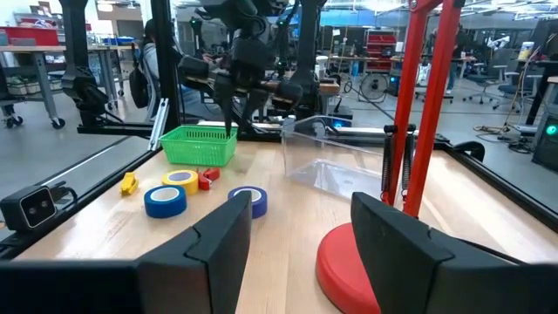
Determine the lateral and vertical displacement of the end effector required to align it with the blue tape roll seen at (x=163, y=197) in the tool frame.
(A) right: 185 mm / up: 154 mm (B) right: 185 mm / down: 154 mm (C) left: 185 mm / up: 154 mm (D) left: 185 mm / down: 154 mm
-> D
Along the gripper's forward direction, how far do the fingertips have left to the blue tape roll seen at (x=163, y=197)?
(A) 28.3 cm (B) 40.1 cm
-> A
